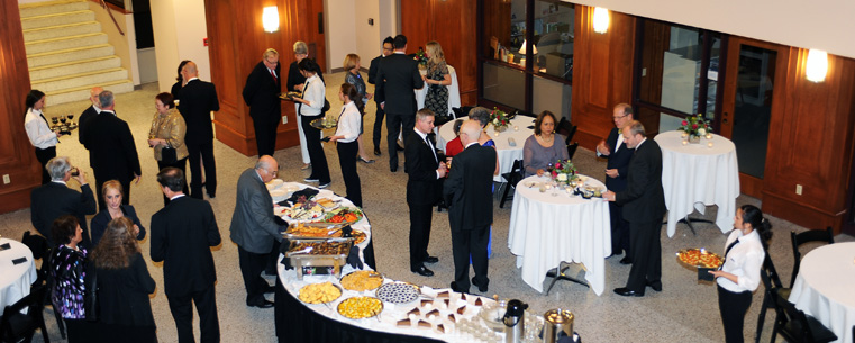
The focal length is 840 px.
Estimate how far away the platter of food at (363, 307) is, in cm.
596.5
